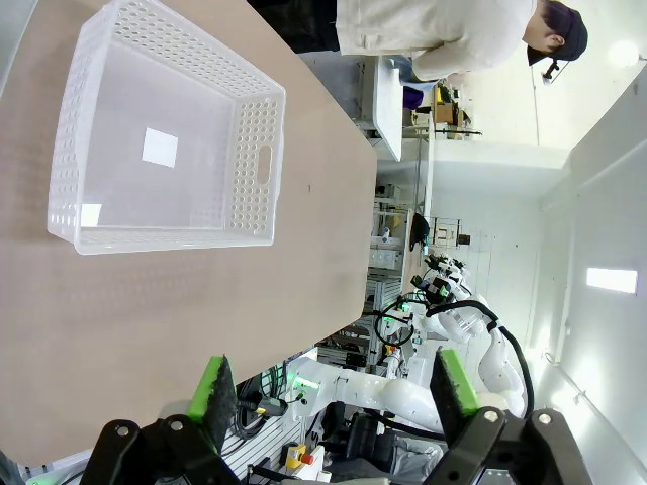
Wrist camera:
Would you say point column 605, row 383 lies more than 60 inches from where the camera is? Yes
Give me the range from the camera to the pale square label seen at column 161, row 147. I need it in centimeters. 36.4 centimeters
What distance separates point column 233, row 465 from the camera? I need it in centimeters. 77.7 centimeters
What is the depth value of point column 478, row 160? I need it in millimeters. 3631 millimeters
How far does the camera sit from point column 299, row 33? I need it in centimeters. 104.1 centimeters
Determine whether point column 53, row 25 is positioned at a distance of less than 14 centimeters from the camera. No
